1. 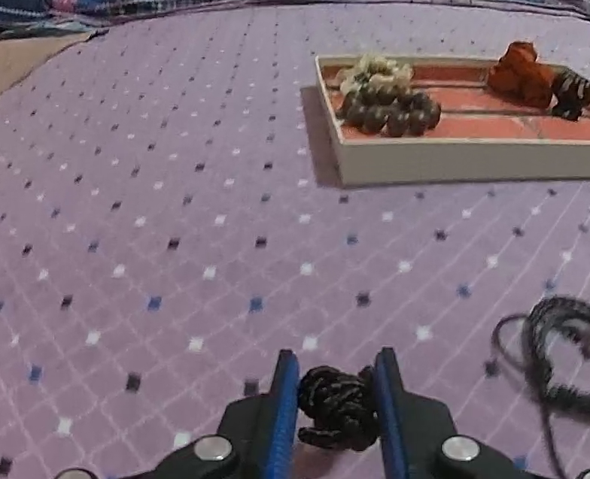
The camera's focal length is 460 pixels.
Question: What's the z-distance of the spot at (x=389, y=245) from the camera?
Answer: Approximately 26.7 cm

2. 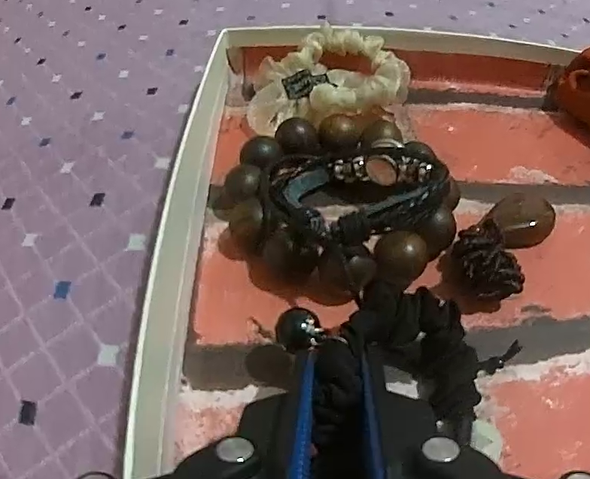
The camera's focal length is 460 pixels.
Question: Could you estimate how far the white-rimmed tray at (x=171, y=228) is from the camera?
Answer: Approximately 14.7 cm

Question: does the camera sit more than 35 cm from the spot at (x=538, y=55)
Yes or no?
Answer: No

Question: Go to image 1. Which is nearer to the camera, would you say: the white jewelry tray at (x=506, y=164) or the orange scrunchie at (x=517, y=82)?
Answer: The white jewelry tray

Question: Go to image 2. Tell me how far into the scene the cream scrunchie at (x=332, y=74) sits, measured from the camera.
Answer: Approximately 22.2 cm

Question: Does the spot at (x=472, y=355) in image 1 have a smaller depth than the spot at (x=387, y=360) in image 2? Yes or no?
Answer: No

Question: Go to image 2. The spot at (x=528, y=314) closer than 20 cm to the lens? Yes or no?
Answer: Yes

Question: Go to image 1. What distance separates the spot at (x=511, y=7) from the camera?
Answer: Approximately 102.5 cm

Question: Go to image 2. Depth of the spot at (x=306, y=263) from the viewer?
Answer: Approximately 15.9 cm

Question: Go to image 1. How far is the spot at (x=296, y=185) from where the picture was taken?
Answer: Approximately 33.0 cm

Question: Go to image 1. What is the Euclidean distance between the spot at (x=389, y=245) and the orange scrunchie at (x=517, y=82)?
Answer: Approximately 33.0 cm

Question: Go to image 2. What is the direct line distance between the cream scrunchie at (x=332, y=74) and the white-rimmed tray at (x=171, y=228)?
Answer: Approximately 12.4 cm

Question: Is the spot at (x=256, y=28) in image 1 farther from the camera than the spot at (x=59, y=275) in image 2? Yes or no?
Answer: Yes

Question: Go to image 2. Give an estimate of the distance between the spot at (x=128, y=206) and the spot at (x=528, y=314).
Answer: Approximately 17.1 cm

